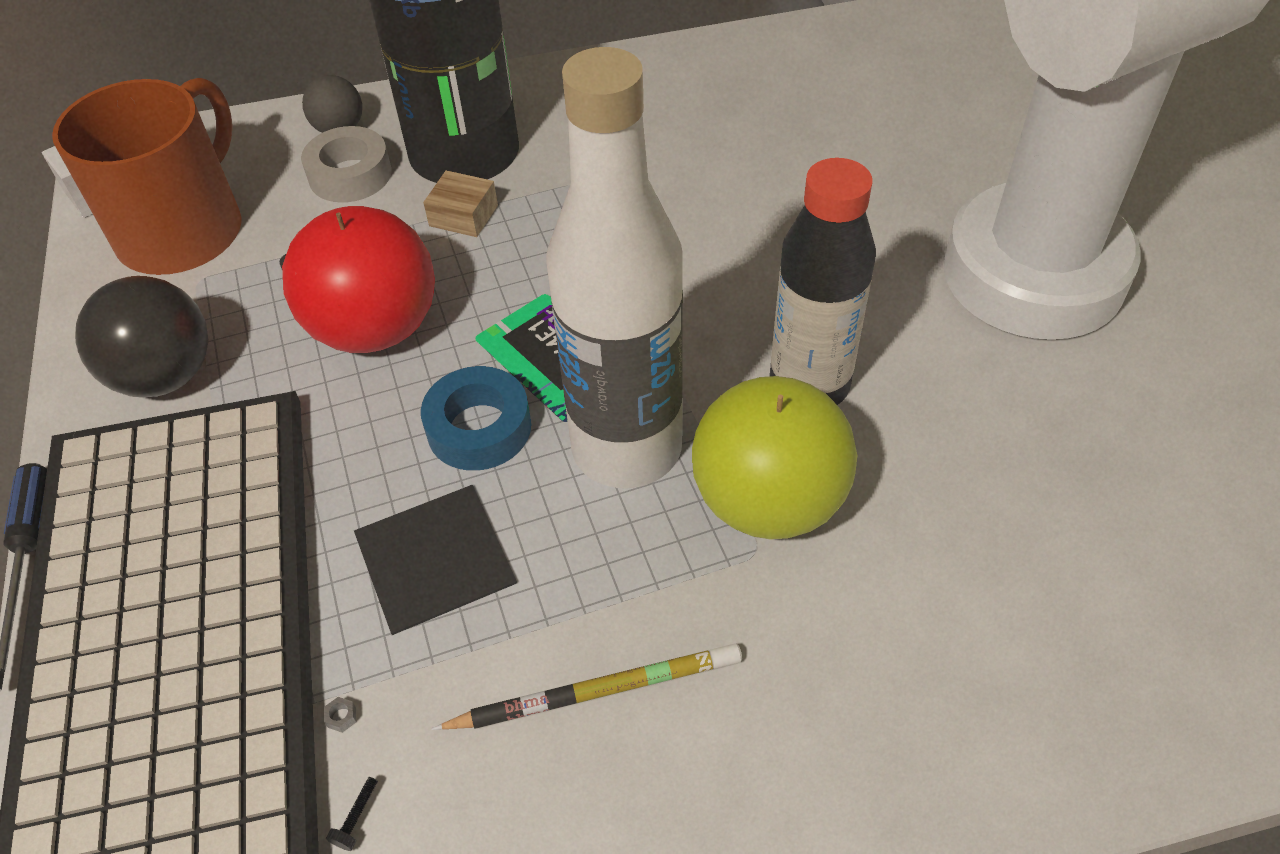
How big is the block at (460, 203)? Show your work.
Real span ≈ 4.1 cm
Endpoints: (427, 196), (493, 210)
Apparent span = √((493 − 427)² + (210 − 196)²) = 67 px
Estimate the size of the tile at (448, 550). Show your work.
Real span ≈ 6.4 cm
Endpoints: (373, 582), (494, 532)
Apparent span = √((494 − 373)² + (582 − 532)²) = 131 px
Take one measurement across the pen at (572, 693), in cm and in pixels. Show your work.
Real span ≈ 14.4 cm
Endpoints: (432, 729), (740, 652)
Apparent span = √((740 − 432)² + (729 − 652)²) = 317 px
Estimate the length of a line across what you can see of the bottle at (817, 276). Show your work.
Real span ≈ 4.3 cm
Endpoints: (780, 270), (869, 286)
Apparent span = √((869 − 780)² + (286 − 270)²) = 90 px
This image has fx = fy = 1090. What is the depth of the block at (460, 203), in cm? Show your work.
Depth = focal length × real span / apparent span = 1090 × 4.1 / 67 = 66.7 cm
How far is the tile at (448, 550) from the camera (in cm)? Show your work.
Depth = focal length × real span / apparent span = 1090 × 6.4 / 131 = 53.3 cm
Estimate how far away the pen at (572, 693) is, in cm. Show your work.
Depth = focal length × real span / apparent span = 1090 × 14.4 / 317 = 49.5 cm
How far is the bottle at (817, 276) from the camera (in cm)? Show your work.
Depth = focal length × real span / apparent span = 1090 × 4.3 / 90 = 52.1 cm
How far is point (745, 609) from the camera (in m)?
0.525
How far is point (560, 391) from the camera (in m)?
0.610
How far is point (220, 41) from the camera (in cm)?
212.8
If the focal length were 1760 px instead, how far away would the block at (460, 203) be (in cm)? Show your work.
Depth = focal length × real span / apparent span = 1760 × 4.1 / 67 = 107.7 cm
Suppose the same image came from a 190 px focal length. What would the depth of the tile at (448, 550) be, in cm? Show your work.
Depth = focal length × real span / apparent span = 190 × 6.4 / 131 = 9.3 cm
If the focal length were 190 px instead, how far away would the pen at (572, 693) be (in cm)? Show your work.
Depth = focal length × real span / apparent span = 190 × 14.4 / 317 = 8.6 cm
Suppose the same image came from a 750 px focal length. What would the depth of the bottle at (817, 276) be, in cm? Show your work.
Depth = focal length × real span / apparent span = 750 × 4.3 / 90 = 35.8 cm
